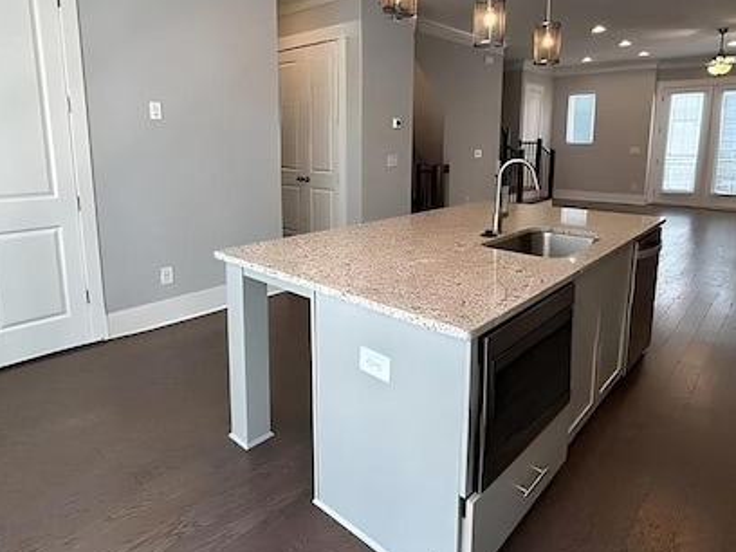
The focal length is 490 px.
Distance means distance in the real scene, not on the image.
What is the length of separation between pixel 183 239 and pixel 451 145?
4053 millimetres

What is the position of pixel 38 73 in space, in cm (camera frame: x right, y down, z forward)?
(-180, -112, 255)

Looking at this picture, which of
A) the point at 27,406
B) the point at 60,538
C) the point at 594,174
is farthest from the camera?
the point at 594,174

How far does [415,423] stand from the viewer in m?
1.44

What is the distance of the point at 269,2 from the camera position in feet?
11.2

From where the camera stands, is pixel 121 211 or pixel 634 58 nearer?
pixel 121 211

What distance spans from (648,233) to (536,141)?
7.53 metres

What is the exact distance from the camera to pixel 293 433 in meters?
2.30

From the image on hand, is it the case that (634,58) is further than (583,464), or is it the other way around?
(634,58)

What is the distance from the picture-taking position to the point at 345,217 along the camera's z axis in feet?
14.9

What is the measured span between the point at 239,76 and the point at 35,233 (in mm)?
1652

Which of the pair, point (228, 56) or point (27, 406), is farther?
point (228, 56)

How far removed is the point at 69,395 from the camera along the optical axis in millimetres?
2574

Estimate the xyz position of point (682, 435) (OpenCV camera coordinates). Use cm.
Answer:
(139, 68, 227)

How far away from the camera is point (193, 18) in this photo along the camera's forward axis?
3.06 m

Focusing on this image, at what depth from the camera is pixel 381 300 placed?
1.40 meters

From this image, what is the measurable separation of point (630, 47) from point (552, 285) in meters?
7.54

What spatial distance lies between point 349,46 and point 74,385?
3266mm

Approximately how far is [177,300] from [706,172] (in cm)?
907

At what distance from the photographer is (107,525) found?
178cm

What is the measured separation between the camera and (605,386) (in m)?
2.42

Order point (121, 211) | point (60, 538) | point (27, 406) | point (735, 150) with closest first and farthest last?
point (60, 538) → point (27, 406) → point (121, 211) → point (735, 150)

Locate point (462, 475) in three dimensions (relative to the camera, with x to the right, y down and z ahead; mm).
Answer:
(249, 510, 1361)
